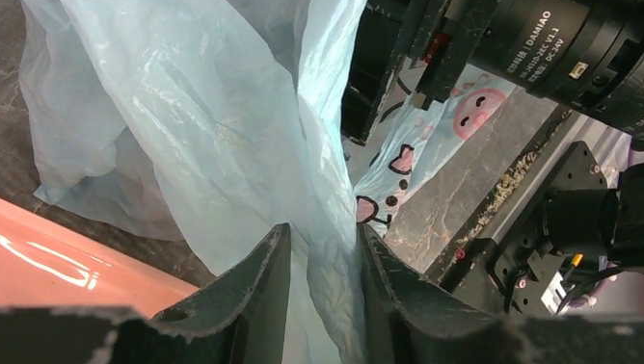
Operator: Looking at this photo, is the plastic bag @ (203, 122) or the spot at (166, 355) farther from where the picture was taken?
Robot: The plastic bag @ (203, 122)
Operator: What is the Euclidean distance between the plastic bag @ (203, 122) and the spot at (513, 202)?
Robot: 354 mm
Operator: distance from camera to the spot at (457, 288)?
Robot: 364 mm
